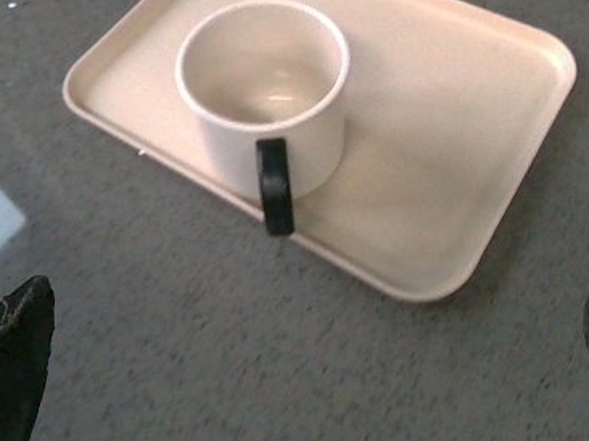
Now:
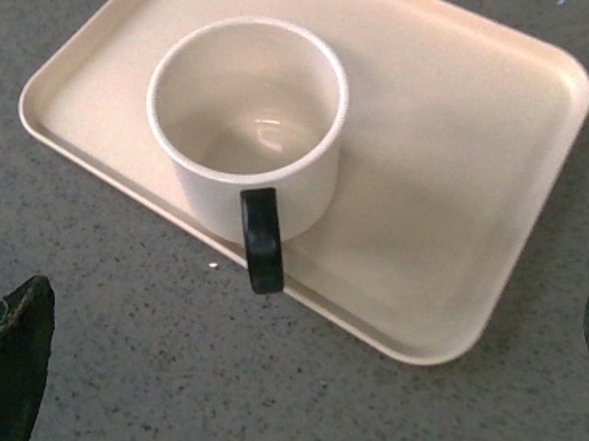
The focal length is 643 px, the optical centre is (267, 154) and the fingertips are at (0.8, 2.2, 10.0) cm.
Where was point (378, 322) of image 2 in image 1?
[380, 267]
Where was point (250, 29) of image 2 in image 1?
[266, 10]
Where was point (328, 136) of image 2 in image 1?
[333, 91]
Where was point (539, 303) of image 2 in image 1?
[526, 251]
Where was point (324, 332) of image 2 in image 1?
[331, 276]
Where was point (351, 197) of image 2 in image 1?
[356, 162]
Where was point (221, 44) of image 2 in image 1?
[241, 21]
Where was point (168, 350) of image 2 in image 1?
[193, 291]
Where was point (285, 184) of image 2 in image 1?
[295, 135]
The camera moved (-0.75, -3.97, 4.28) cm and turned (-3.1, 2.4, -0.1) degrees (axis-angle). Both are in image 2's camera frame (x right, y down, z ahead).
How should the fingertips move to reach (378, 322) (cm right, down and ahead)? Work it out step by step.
Match in image 1: (380, 267)
Lens distortion: small
With the camera's turn undone = (380, 267) rotated by (3.1, -2.4, 0.1) degrees = (351, 231)
Parallax in y = 231 - 322 = -91 px
Pixels from centre = 231 - 154 = 77 px
Depth = (focal length * move down - pixels from centre * move ahead) / parallax = (643 * (-3.97) - 77 * 4.28) / (-91) = (-2552.71 - 329.56) / (-91) = -2882.27 / (-91) = 31.7 cm
Right of the camera = (x - centre x) * depth / focal length = (378 - 267) * 31.7 / 643 = 5.5 cm
Down from the camera = (y - centre y) * depth / focal length = (322 - 154) * 31.7 / 643 = 8.3 cm
From the fingertips = (right, down, depth) - fingertips = (5.5, 8.3, 31.7) - (0.8, 2.2, 10.0) = (4.7, 6.1, 21.7) cm
Between the fingers? no
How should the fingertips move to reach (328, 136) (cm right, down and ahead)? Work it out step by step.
Match in image 1: (333, 91)
Lens distortion: small
With the camera's turn undone = (333, 91) rotated by (3.1, -2.4, 0.1) degrees = (306, 56)
Parallax in y = 56 - 136 = -80 px
Pixels from centre = 56 - 154 = -98 px
Depth = (focal length * move down - pixels from centre * move ahead) / parallax = (643 * (-3.97) - (-98) * 4.28) / (-80) = (-2552.71 - (-419.44)) / (-80) = -2133.27 / (-80) = 26.7 cm
Right of the camera = (x - centre x) * depth / focal length = (328 - 267) * 26.7 / 643 = 2.5 cm
Down from the camera = (y - centre y) * depth / focal length = (136 - 154) * 26.7 / 643 = -0.7 cm
From the fingertips = (right, down, depth) - fingertips = (2.5, -0.7, 26.7) - (0.8, 2.2, 10.0) = (1.7, -2.9, 16.7) cm
Between the fingers? no
